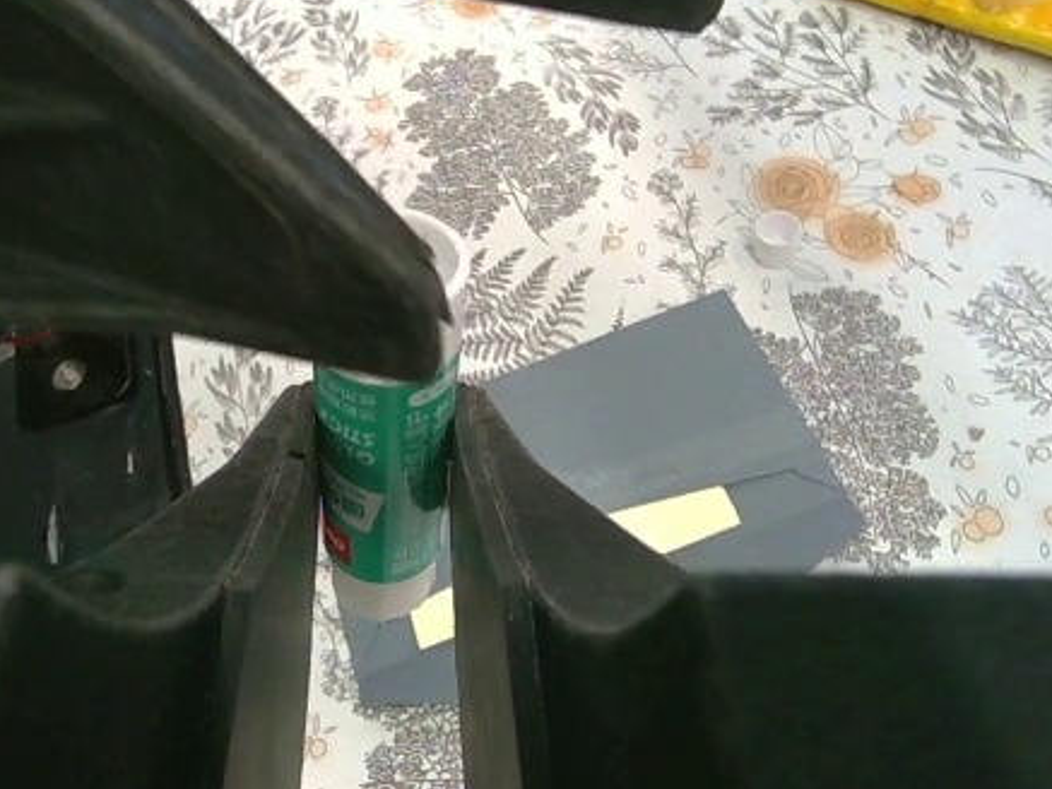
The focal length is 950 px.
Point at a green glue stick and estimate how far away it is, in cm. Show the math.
Position in the image: (388, 463)
Edges: (316, 408), (452, 420)
Apparent size = √((452 − 316)² + (420 − 408)²) = 137 px
Actual size ≈ 1.9 cm
Distance from the camera = focal length × actual size ÷ apparent size = 950 × 1.9 ÷ 137 = 13.2 cm
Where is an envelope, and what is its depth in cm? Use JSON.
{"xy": [687, 407], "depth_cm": 42.8}
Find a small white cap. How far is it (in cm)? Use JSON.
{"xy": [778, 236], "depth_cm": 44.8}
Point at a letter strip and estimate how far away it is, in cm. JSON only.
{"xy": [682, 523], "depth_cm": 40.1}
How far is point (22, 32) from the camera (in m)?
0.080
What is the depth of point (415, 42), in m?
0.603
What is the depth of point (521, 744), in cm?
6.8
